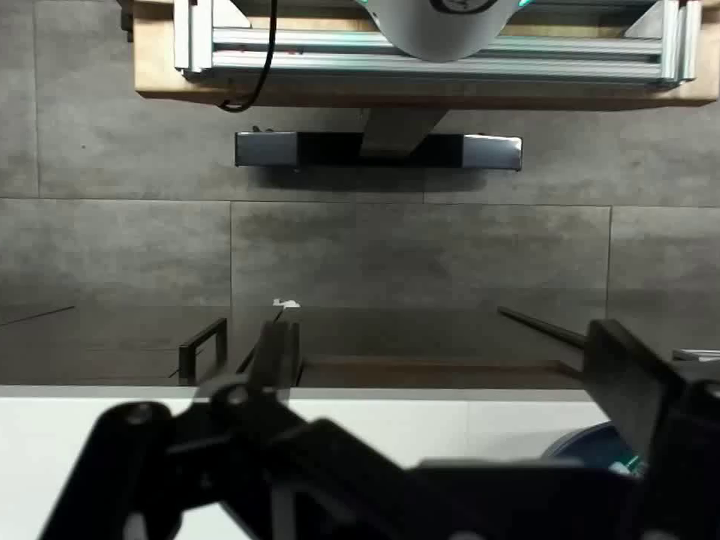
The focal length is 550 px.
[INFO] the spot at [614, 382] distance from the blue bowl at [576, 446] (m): 0.310
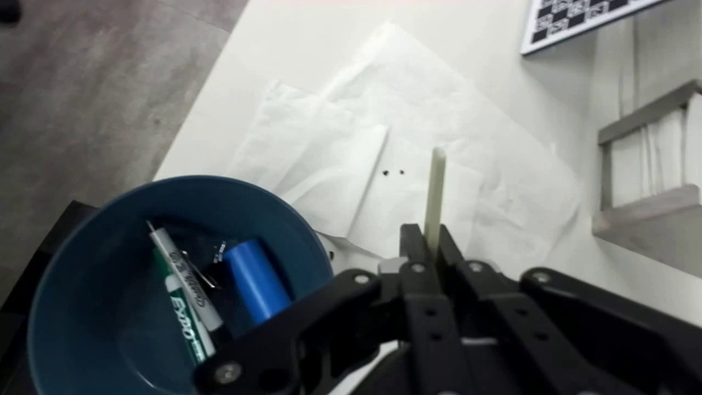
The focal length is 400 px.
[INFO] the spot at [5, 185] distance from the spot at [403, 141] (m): 1.124
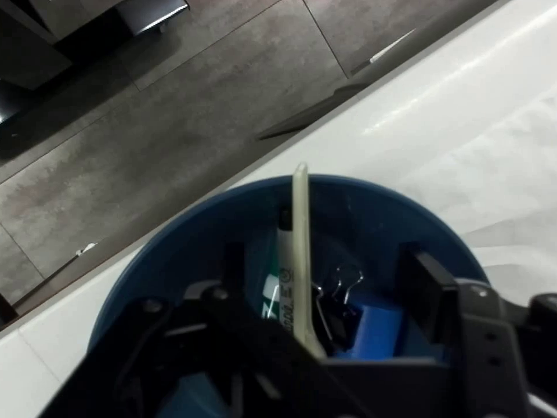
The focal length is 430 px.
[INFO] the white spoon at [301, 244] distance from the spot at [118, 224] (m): 0.948
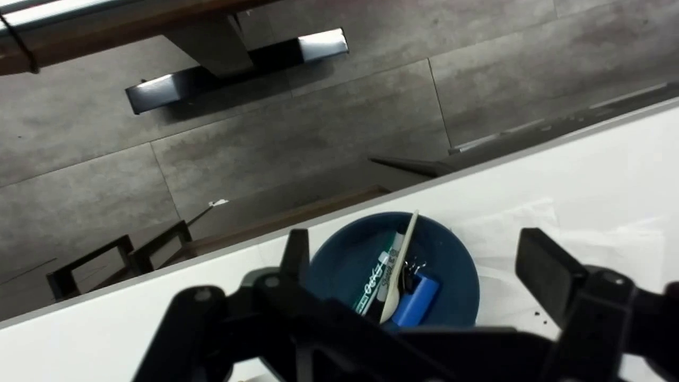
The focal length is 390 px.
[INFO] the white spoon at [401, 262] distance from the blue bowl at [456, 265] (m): 0.057
